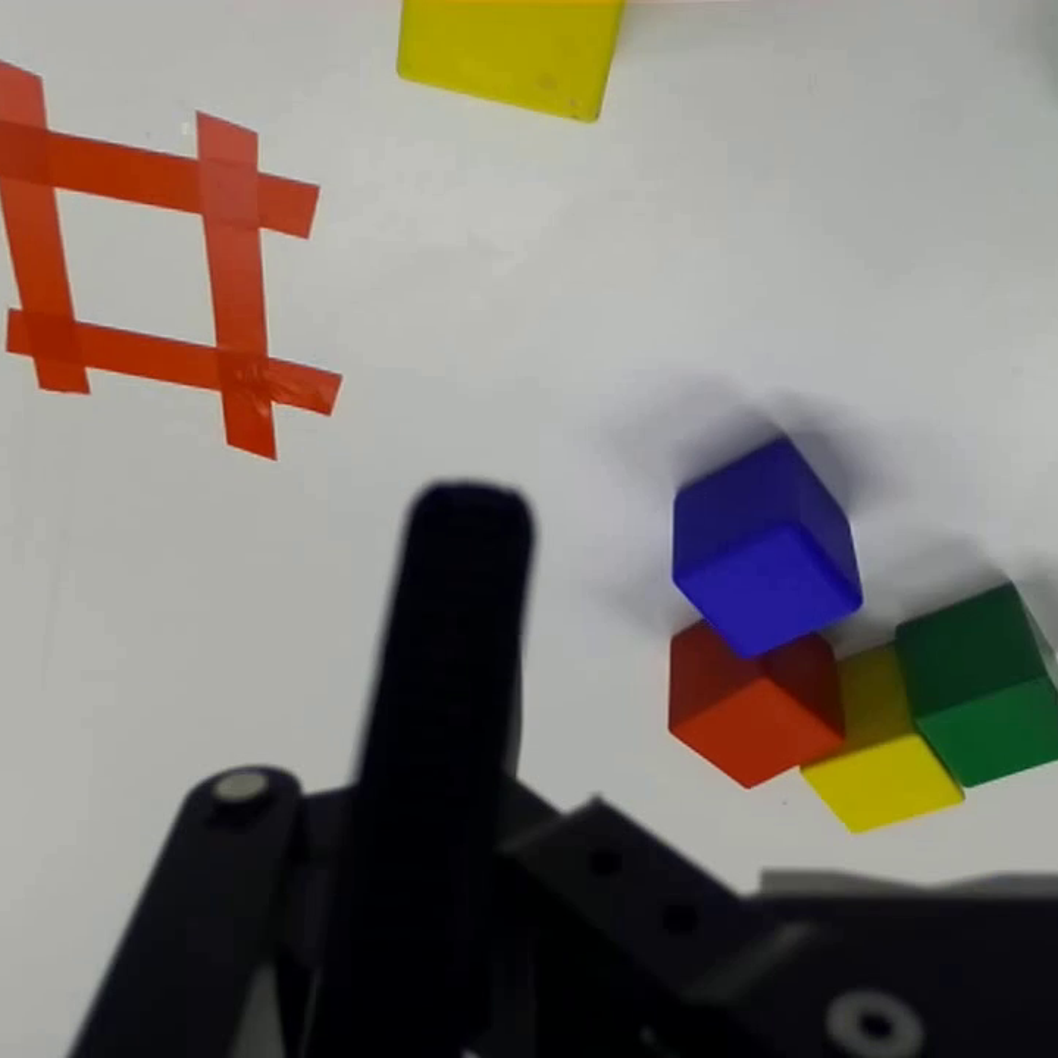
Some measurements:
Measured from the camera, the yellow cube at 880,781 is 39.9 centimeters away.
From the image, the width of the blue cube at 763,531 is estimated at 6.5 centimeters.
The blue cube at 763,531 has a depth from the camera of 32.8 centimeters.
